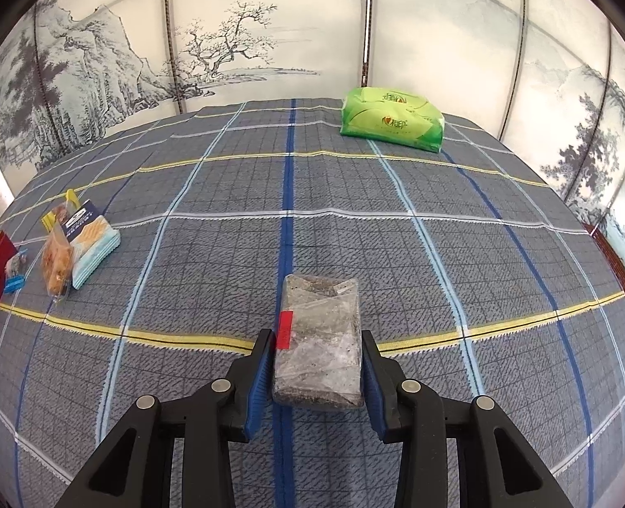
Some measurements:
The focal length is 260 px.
depth reading for pixel (255, 196): 215 millimetres
the wrapped block at (318, 343) or the tissue pack at (391, 113) farther away: the tissue pack
proximity winner pixel (328, 309) vs pixel (310, 187): pixel (328, 309)
